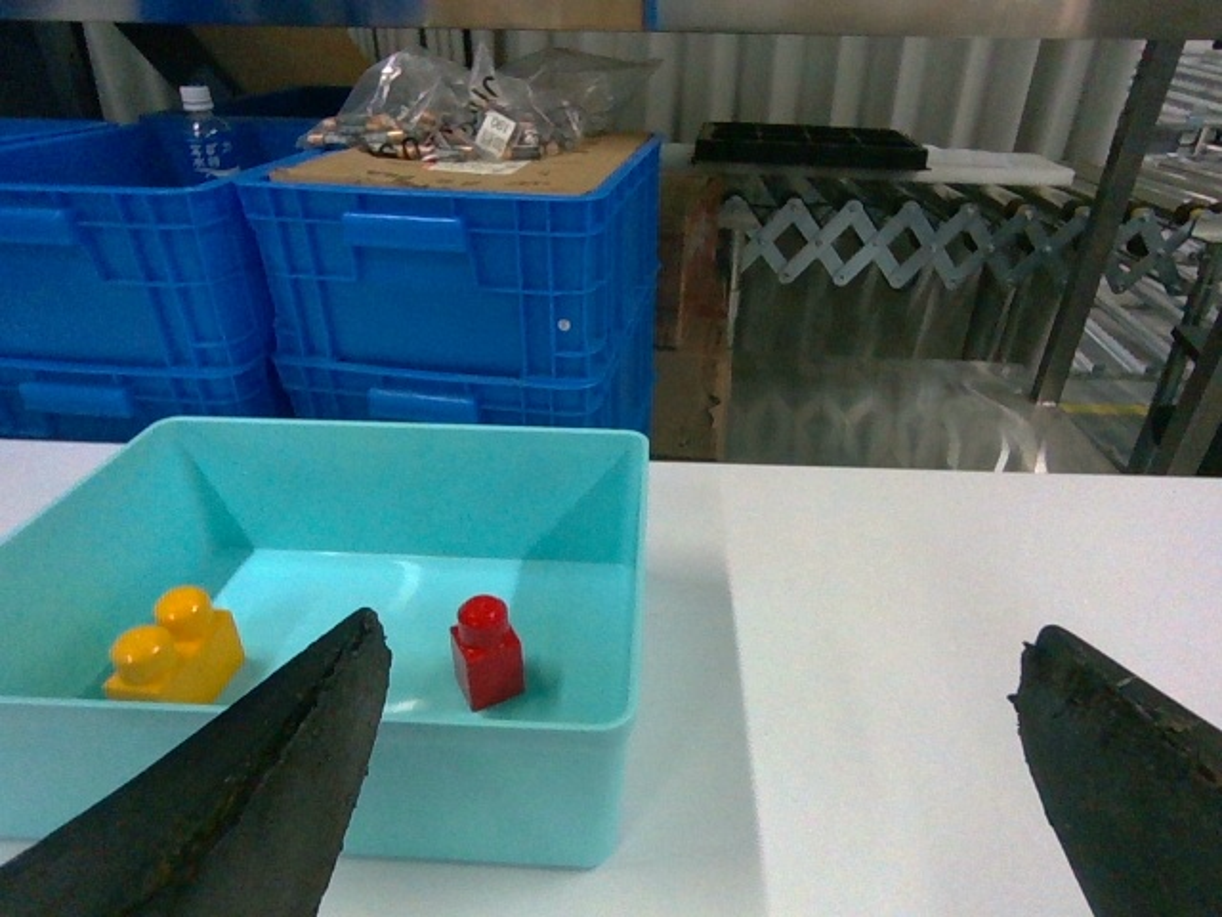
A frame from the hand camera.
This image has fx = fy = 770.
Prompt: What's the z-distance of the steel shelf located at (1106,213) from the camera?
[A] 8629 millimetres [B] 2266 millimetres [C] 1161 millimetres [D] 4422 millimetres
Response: C

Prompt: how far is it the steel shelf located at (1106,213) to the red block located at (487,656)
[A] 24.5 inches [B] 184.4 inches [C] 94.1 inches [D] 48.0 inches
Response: D

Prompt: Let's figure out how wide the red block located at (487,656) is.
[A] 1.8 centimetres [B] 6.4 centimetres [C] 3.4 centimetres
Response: C

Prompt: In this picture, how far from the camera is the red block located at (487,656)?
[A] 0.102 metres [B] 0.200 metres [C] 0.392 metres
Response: C

